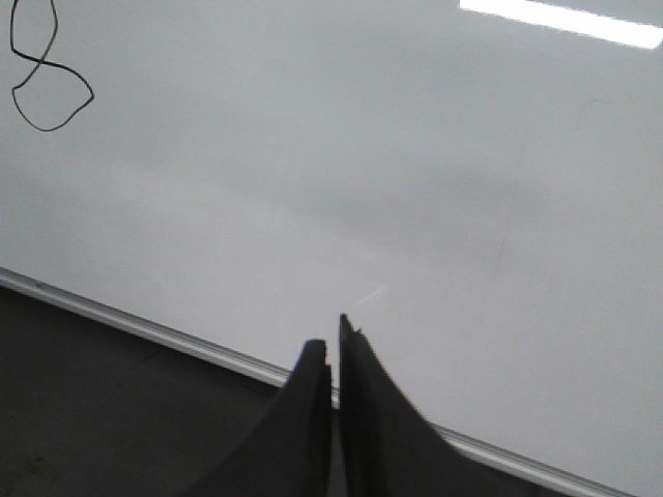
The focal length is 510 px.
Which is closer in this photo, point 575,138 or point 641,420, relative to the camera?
point 575,138

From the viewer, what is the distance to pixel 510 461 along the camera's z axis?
0.368m

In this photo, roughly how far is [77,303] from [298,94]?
0.279 m

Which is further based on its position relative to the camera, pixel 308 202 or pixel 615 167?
pixel 308 202

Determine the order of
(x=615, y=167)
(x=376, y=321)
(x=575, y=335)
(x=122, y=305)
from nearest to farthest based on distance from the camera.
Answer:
(x=615, y=167) < (x=575, y=335) < (x=376, y=321) < (x=122, y=305)

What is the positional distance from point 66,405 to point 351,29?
0.414 meters

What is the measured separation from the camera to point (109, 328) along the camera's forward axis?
0.451 m

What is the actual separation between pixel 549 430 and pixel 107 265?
35.9cm

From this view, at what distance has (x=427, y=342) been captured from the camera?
1.171ft

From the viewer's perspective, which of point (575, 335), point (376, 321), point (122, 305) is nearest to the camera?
point (575, 335)

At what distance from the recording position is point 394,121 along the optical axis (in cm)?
31.3

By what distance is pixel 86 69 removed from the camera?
14.33 inches

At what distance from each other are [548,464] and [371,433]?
1.145 ft

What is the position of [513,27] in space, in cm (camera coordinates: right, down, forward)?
(10.0, -11.3, 27.9)

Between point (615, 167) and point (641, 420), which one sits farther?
point (641, 420)

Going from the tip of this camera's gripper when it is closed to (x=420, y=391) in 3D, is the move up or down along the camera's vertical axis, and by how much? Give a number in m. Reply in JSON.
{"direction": "down", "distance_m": 0.081}

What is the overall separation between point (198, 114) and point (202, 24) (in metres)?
0.057

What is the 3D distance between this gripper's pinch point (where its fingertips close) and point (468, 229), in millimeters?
225

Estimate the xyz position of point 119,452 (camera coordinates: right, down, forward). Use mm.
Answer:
(-192, 199, 474)

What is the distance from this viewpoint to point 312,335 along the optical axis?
1.271 feet

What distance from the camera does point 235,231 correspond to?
0.374 meters

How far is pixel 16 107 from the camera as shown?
0.392 meters

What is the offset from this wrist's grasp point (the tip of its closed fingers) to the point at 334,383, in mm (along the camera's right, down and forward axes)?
(1, 77, 261)

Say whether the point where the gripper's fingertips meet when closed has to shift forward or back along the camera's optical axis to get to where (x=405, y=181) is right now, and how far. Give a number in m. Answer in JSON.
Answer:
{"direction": "forward", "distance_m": 0.207}

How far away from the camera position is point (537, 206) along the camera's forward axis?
30.5 cm

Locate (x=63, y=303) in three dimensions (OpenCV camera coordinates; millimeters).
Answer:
(-231, 59, 450)

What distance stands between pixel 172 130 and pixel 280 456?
0.326 m
